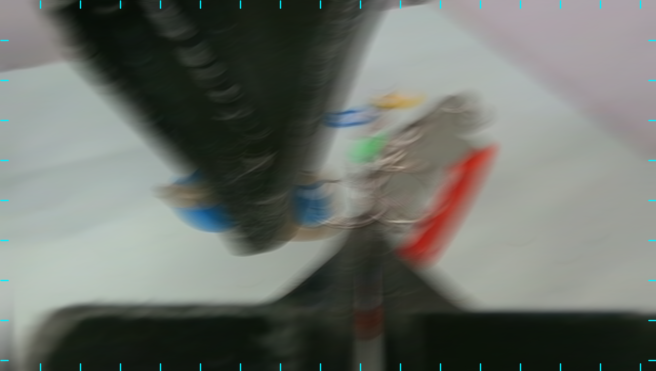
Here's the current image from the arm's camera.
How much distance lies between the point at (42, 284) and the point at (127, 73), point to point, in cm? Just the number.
34.8
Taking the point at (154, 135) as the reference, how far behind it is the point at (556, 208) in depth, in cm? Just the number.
37.3
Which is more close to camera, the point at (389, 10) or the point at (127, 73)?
point at (127, 73)
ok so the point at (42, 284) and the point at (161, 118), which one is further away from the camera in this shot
point at (42, 284)
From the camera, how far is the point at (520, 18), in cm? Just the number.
69.3
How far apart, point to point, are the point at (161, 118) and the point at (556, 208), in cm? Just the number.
47.9
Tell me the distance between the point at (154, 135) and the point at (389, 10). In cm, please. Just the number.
75.3
